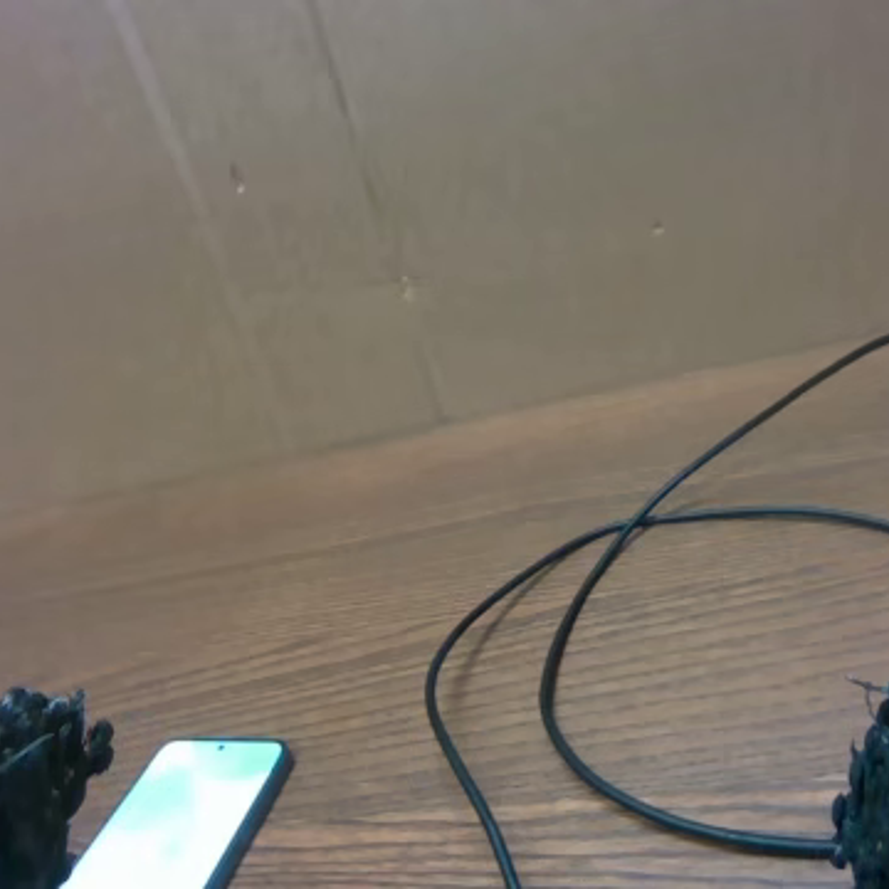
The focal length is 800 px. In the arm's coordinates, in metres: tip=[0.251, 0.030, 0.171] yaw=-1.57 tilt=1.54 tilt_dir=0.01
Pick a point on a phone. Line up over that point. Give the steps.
Phone: at (171, 843)
Going straight down, the gripper lands: below the picture
Offset right in the picture ≈ -0.188 m
Offset up in the picture ≈ 0.151 m
Picture right, in the arm's axes = (cos(yaw), sin(yaw)) = (cos(-1.57), sin(-1.57)) = (0.001, -1.000)
Picture up, in the arm's axes = (-sin(yaw), cos(yaw)) = (1.000, 0.001)
Move = offset right · picture right + offset up · picture up = -0.188 · (0.001, -1.000) + 0.151 · (1.000, 0.001) = (0.151, 0.188) m
New position = tip + move = (0.251, 0.030) + (0.151, 0.188) = (0.402, 0.218) m
Length of the move = √(0.151² + 0.188²) = 0.241 m
Already lined up (within 0.02 m)? 0.241 ≥ 0.02, so no
